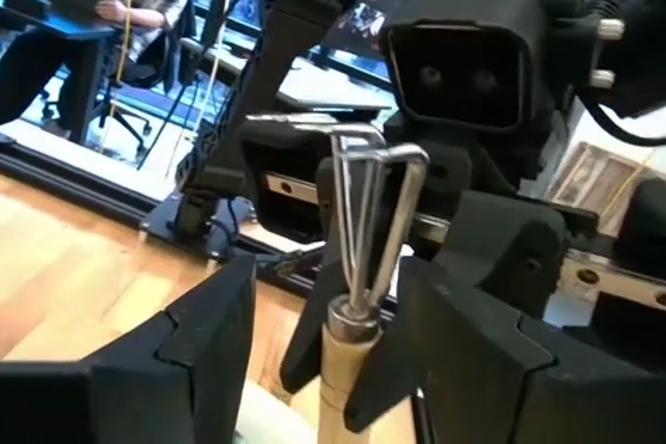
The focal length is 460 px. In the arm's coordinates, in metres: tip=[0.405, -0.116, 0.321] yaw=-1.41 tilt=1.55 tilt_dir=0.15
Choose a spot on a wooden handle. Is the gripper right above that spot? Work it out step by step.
Wooden handle: at (349, 351)
Going straight down, the gripper lands: below the picture
Offset right in the picture ≈ 0.017 m
Offset up in the picture ≈ 0.004 m
Picture right, in the arm's axes = (cos(yaw), sin(yaw)) = (cos(-1.41), sin(-1.41)) = (0.160, -0.987)
Picture up, in the arm's axes = (-sin(yaw), cos(yaw)) = (0.987, 0.160)
Move = offset right × picture right + offset up × picture up = 0.017 × (0.160, -0.987) + 0.004 × (0.987, 0.160) = (0.007, -0.016) m
Goal = tip + move = (0.405, -0.116) + (0.007, -0.016) = (0.412, -0.132) m
Distance to move = √(0.007² + (-0.016)²) = 0.017 m
Lined up (within 0.02 m)? 0.017 < 0.02, so yes
